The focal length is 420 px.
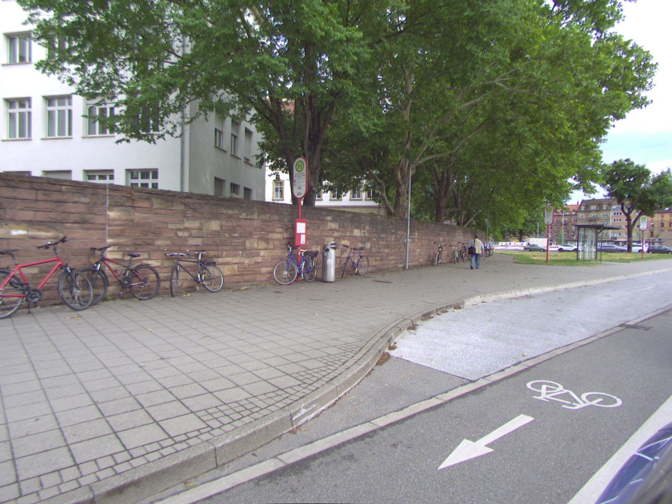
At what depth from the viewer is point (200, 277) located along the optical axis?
952 centimetres

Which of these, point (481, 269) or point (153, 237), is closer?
point (153, 237)

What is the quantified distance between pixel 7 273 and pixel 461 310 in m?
8.73

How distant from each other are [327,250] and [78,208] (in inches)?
280

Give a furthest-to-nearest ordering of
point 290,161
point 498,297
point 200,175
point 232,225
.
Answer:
point 200,175 → point 290,161 → point 498,297 → point 232,225

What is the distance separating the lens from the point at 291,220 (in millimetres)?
12312

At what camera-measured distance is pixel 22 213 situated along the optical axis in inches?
271

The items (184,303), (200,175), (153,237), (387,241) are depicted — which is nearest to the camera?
(184,303)

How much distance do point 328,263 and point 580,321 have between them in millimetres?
6350

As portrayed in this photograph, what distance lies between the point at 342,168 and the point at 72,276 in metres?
14.9

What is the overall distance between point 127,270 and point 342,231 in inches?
312

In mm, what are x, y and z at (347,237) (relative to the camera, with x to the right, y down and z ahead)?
(375, -514, 14819)

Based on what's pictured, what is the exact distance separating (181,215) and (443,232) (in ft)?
55.2

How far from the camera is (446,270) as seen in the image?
711 inches

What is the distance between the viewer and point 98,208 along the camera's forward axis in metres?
7.86

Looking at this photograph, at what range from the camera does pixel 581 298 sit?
40.7ft

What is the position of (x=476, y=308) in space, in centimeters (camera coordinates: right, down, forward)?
(330, 127, 1003)

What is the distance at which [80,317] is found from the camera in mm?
6442

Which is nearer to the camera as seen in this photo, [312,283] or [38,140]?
[312,283]

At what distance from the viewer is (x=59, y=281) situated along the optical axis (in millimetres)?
6785

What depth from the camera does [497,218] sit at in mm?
48031

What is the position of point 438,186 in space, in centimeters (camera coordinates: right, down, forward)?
(728, -449, 3017)

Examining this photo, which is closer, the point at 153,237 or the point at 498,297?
the point at 153,237
